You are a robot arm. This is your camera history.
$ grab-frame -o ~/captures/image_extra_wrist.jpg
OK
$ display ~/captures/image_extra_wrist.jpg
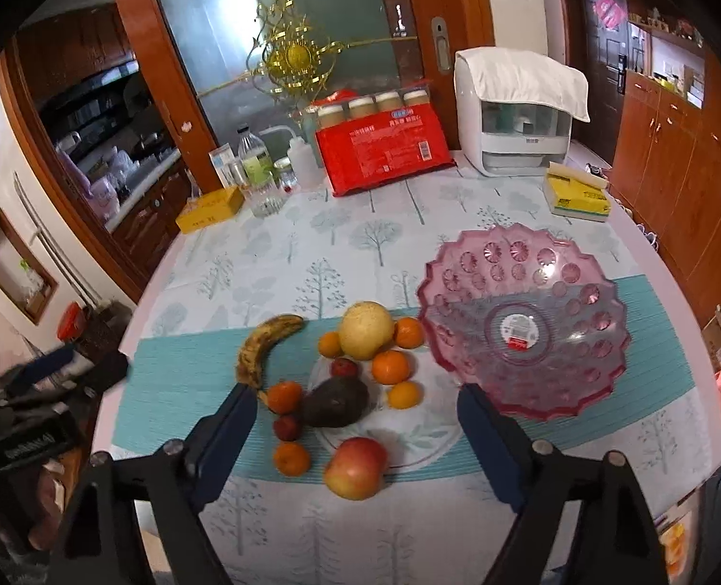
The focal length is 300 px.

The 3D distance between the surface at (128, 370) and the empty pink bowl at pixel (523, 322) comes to 0.42 m.
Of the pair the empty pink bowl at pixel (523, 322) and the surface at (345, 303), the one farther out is the surface at (345, 303).
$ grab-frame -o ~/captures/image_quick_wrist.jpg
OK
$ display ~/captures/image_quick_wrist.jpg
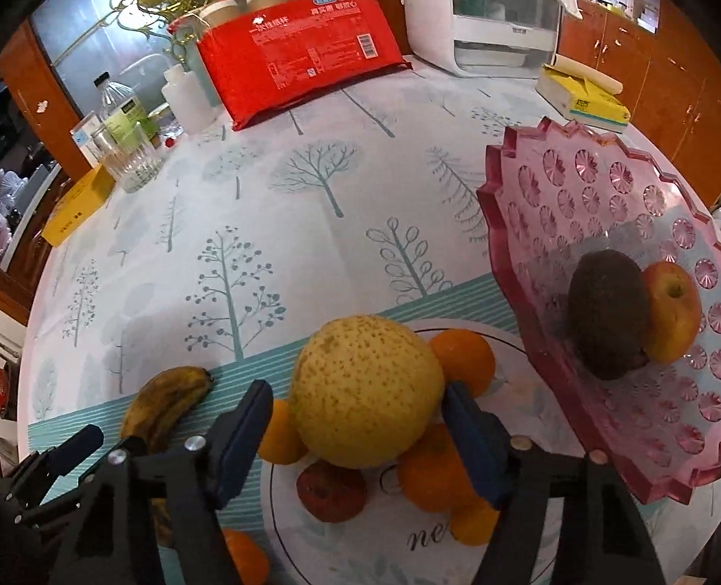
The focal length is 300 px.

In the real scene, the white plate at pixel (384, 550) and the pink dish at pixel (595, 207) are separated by 0.30 m, point to point.
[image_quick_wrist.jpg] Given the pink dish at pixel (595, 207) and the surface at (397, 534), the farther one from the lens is the pink dish at pixel (595, 207).
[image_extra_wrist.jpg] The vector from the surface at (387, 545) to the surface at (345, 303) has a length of 0.33 m.
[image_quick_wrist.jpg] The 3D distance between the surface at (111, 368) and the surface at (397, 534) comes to 0.27 m.
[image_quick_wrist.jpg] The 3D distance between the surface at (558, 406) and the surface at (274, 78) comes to 0.45 m.
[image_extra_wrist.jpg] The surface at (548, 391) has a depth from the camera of 0.26 m.
